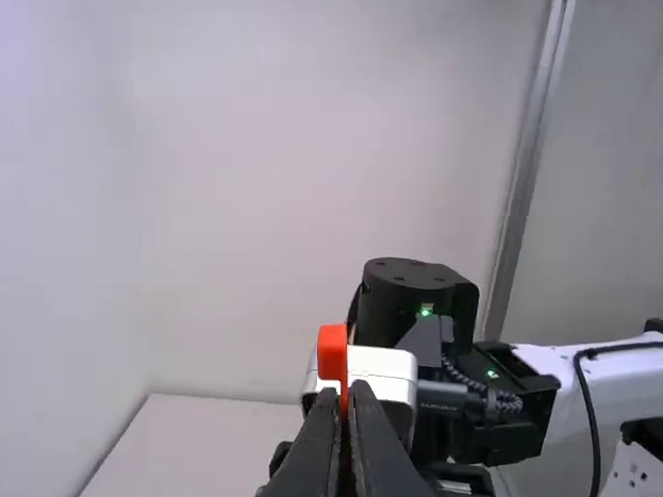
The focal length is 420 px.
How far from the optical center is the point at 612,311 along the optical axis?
3.015 ft

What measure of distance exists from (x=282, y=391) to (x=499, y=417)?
0.835m

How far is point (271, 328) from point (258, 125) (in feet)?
1.486

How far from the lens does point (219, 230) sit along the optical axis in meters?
0.908

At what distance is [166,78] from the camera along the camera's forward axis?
82.3 cm

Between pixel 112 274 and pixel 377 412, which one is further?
pixel 112 274

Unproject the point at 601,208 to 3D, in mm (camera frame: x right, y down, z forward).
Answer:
(571, -85, 856)

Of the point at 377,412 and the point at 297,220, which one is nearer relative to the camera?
the point at 377,412

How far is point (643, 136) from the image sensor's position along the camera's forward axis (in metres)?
0.810

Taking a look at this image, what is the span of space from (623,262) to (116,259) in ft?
3.505

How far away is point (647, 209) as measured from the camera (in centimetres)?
85.2

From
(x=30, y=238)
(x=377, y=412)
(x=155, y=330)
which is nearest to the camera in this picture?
(x=377, y=412)

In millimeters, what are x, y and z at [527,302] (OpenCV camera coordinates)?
(441, 122, 919)

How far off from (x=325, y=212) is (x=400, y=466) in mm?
840

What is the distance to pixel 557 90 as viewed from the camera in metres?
0.790

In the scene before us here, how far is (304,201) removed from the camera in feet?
2.909

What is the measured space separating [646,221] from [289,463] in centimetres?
105.3

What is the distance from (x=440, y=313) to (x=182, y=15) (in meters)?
0.806

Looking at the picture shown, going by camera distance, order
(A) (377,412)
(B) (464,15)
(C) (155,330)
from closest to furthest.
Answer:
(A) (377,412) → (B) (464,15) → (C) (155,330)

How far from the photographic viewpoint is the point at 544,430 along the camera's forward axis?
0.280 m

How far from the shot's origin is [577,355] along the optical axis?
319 mm

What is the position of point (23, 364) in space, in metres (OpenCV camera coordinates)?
(-0.436, 0.165, 0.595)

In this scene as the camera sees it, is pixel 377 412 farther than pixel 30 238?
No
